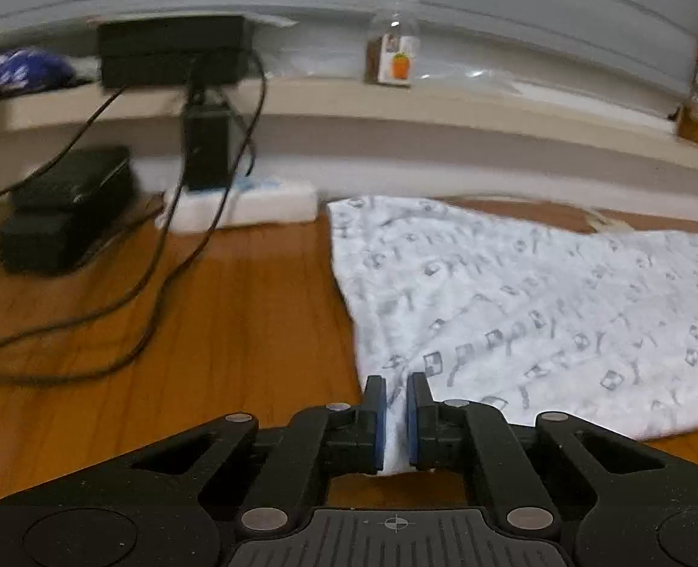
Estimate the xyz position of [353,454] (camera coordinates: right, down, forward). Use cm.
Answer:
(0.0, 3.7, 9.5)

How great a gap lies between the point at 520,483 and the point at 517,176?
0.470m

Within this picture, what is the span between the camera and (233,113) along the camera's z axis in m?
0.328

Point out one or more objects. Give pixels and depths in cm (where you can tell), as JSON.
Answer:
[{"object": "white power strip", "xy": [248, 206], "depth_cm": 35.6}, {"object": "small jar", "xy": [394, 43], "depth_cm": 36.5}, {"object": "white garment", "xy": [599, 309]}, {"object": "window sill", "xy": [447, 103]}, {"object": "wooden table", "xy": [235, 336], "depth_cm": 24.4}]

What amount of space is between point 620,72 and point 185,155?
0.554 metres

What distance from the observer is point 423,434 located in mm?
99

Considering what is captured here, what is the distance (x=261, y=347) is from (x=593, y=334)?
181 mm

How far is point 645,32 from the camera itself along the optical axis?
0.462m

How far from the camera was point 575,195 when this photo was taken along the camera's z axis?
500mm

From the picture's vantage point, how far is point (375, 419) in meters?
0.108

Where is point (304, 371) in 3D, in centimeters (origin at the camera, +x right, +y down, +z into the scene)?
(-2.3, 4.4, 22.4)

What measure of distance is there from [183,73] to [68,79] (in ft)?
0.492

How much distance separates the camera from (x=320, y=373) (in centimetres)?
22.5

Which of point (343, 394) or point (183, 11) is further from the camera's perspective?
point (183, 11)

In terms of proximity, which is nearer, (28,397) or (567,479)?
(567,479)

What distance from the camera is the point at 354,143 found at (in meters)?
0.437

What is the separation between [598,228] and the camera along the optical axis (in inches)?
17.46

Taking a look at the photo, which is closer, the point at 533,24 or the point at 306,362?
the point at 306,362
